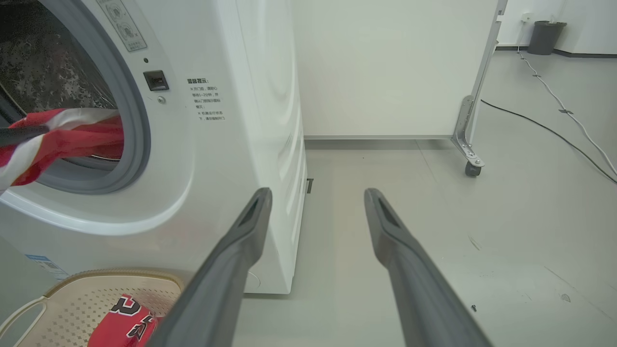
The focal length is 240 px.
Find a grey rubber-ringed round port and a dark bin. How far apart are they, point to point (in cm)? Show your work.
Grey rubber-ringed round port: at (69, 177), depth ~ 37.6 cm
Dark bin: at (547, 30), depth ~ 230.3 cm
Offset in the image plane ~ 336.8 cm
Depth offset = 230.3 - 37.6 = 192.7 cm
Total distance = sqrt(offset in the image plane**2 + depth offset**2) = sqrt(336.8**2 + 192.7**2) = 388.0 cm
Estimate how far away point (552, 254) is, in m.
0.562
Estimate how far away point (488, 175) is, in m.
0.825
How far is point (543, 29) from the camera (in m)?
2.308
